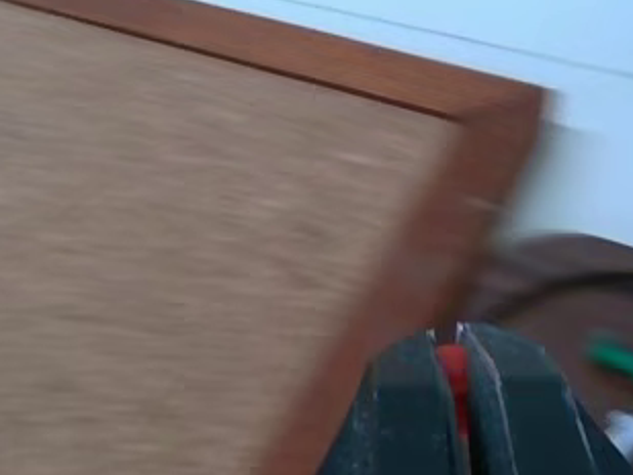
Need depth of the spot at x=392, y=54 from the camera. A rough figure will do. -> approximately 9 inches
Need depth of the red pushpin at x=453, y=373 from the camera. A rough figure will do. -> approximately 3 inches
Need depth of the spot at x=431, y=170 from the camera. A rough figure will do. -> approximately 7 inches
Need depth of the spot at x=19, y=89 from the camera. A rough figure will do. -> approximately 9 inches
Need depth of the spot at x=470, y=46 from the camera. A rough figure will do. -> approximately 9 inches
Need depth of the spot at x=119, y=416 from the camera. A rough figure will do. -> approximately 6 inches
